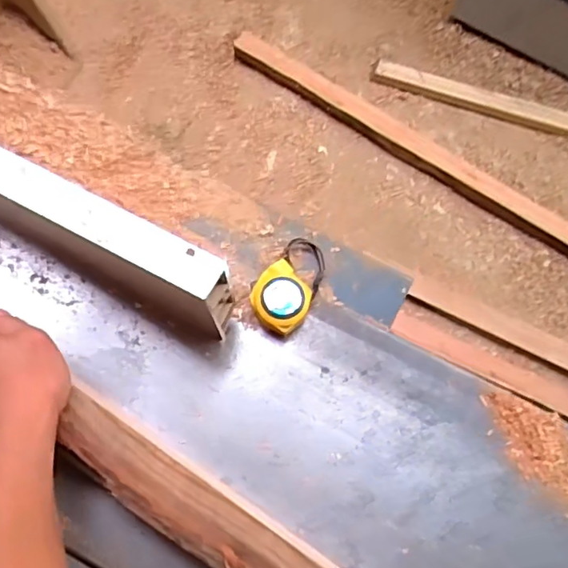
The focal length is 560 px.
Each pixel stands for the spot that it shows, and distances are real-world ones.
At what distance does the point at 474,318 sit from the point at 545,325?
0.504ft

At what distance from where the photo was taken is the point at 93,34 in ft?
5.005

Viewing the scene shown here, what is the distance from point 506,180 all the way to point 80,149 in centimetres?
113.4

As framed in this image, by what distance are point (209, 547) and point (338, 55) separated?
142.7cm

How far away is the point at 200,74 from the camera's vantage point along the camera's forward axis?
1502mm

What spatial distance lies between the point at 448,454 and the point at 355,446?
86 mm

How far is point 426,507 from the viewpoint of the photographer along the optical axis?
50.4 centimetres

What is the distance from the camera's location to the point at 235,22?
1538 millimetres

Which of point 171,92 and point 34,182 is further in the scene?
point 171,92

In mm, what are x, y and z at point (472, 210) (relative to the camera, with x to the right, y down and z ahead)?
(469, -182, 1397)

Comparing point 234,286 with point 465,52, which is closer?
point 234,286

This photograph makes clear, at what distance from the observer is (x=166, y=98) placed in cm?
150.7

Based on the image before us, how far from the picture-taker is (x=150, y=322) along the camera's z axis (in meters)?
0.555

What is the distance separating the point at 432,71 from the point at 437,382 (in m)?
1.228

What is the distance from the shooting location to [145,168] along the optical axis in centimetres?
57.8

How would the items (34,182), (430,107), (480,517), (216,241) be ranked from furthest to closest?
(430,107)
(216,241)
(480,517)
(34,182)

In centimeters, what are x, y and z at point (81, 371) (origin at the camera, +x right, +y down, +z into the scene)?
(-19.2, 8.3, 53.4)

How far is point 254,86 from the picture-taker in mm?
1488

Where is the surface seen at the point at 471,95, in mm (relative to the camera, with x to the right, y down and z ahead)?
(492, -494, 1474)

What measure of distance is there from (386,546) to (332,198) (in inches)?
39.64

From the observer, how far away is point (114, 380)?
53.1 cm

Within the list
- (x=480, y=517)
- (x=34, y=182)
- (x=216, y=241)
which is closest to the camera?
(x=34, y=182)

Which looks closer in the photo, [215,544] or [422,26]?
[215,544]
